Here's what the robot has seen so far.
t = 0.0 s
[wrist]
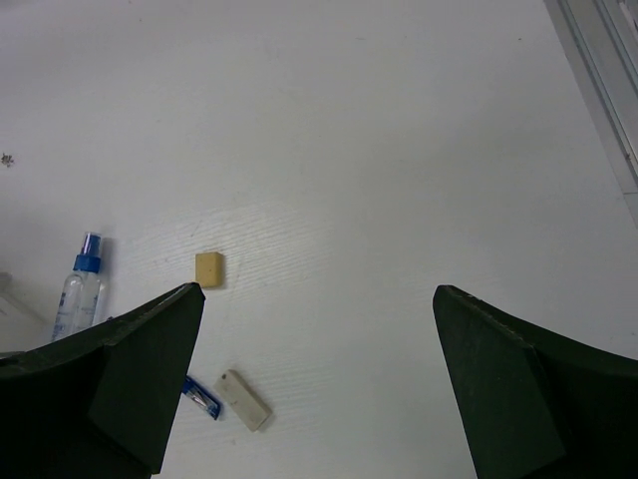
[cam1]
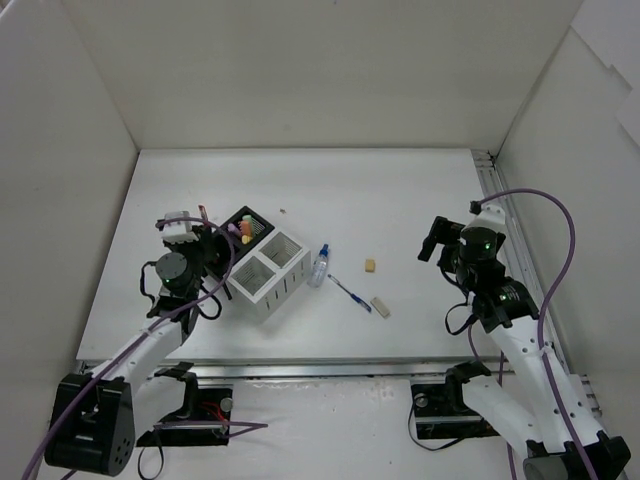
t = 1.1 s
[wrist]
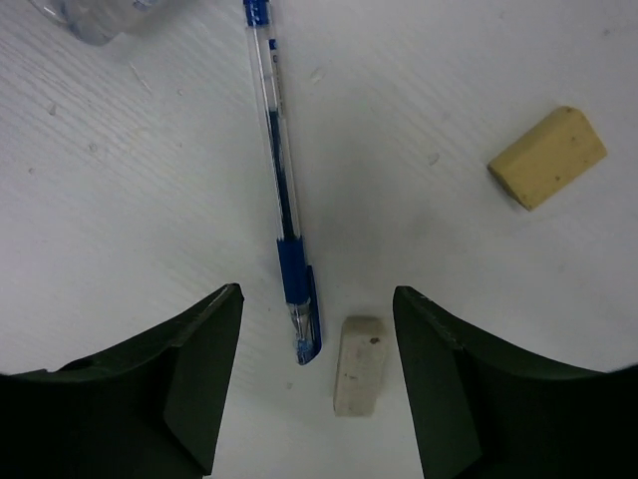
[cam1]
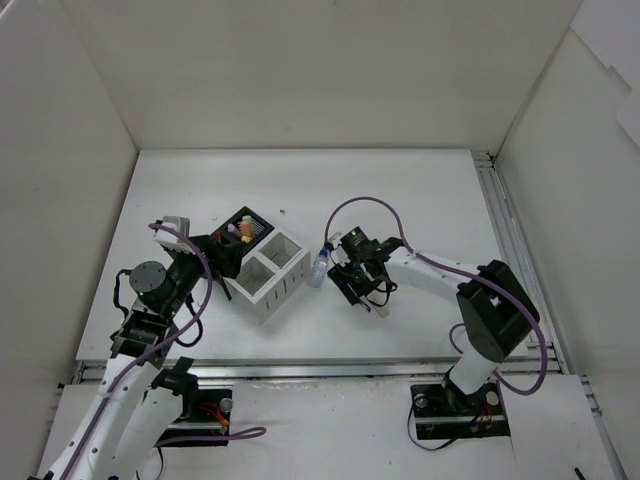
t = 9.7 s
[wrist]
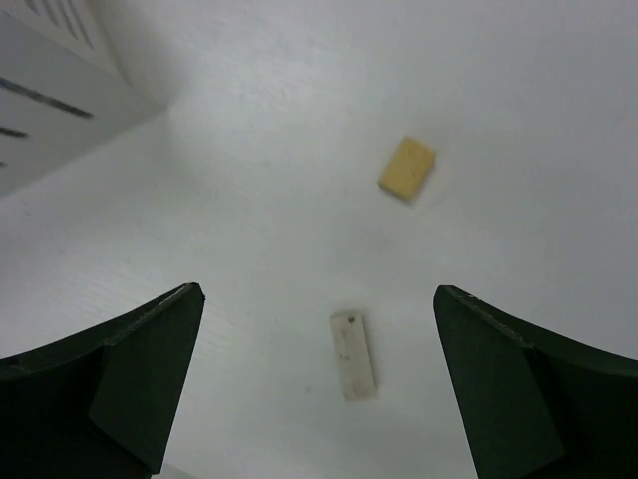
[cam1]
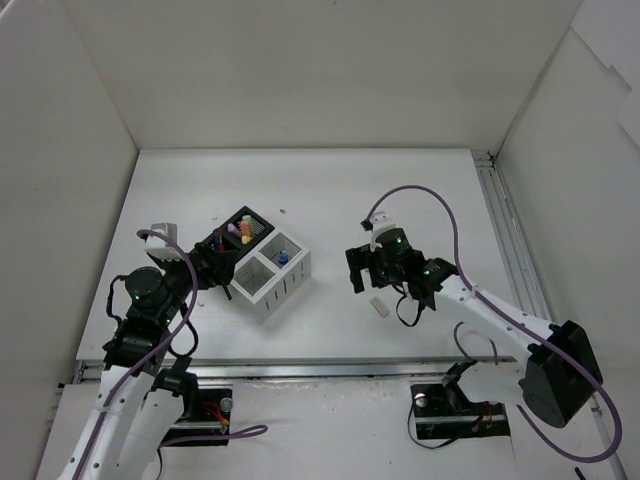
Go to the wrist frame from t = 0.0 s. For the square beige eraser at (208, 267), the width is 2.7cm.
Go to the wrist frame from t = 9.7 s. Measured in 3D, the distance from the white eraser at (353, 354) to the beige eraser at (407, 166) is 11.9cm.
